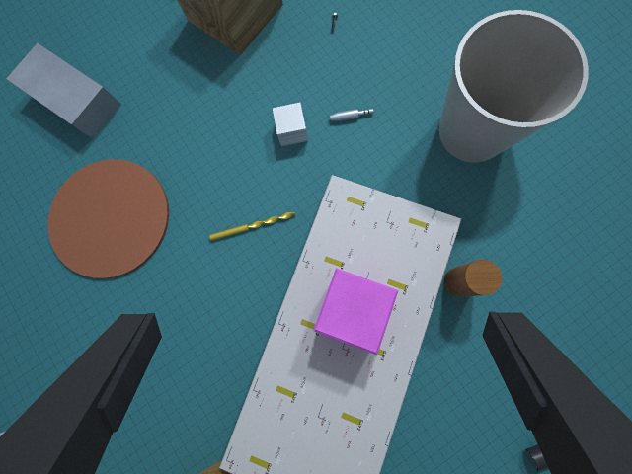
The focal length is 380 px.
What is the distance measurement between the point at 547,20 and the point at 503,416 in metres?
0.277

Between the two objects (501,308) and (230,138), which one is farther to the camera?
(230,138)

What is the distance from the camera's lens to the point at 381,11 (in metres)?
0.354

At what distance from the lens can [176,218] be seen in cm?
33.1

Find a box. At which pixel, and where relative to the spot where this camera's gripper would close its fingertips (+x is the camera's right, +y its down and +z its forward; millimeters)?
(330, 380), offset (9, 77, 159)

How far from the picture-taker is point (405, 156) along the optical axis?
328 mm

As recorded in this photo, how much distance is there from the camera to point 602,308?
0.295m

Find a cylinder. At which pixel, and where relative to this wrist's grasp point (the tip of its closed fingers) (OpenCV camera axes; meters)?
(473,278), offset (0.103, 0.002, 0.137)

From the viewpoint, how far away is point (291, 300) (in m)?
0.287

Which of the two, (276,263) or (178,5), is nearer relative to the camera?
(276,263)

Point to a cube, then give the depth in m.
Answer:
(355, 311), 0.241 m

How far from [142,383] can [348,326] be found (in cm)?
18.3

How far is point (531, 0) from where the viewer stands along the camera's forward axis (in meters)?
0.347

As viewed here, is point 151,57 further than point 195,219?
Yes

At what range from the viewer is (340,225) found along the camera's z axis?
0.968 feet

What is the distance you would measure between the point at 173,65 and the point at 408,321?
1.009 ft

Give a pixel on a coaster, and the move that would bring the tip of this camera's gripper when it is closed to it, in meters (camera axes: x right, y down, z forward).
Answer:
(108, 218), offset (-0.179, -0.042, 0.215)

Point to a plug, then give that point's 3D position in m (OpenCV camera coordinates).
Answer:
(349,115), at (0.029, -0.105, 0.330)

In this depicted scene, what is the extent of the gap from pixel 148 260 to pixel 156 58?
0.189 m

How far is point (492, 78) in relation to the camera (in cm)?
30.1

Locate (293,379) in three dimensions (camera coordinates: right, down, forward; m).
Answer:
(-0.016, 0.103, 0.277)

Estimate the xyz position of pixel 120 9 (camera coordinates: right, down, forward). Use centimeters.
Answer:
(-18.8, -21.9, 37.3)

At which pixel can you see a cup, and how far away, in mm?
(510, 83), 298 mm
